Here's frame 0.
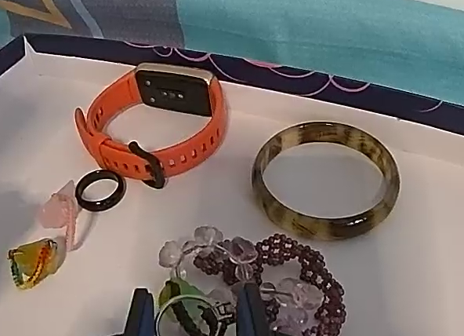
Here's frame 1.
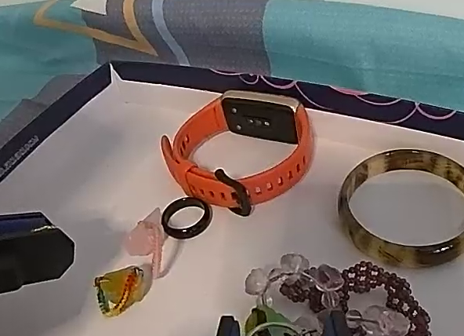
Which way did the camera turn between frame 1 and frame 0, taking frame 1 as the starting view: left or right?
right
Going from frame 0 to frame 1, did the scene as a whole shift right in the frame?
yes
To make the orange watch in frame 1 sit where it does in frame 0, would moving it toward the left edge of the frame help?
yes
